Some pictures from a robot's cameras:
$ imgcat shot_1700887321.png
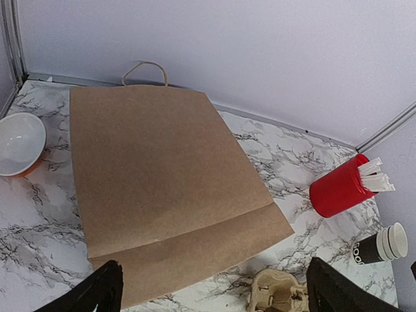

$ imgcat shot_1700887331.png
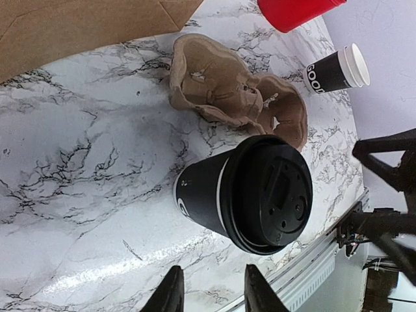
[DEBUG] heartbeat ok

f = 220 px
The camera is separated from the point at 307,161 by 38.3cm.
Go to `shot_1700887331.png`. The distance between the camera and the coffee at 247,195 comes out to 13.1cm.
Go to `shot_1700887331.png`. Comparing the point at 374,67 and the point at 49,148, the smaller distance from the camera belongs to the point at 49,148.
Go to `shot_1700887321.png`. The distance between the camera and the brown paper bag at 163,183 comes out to 25.6cm.
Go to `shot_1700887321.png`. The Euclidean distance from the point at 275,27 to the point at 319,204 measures 41.5cm.
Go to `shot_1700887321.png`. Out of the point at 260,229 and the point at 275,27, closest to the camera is the point at 260,229.
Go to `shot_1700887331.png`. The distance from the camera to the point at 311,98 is 42.4cm.
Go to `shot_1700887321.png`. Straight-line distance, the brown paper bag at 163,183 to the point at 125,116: 11.2cm.
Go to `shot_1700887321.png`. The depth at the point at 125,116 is 28.7cm.
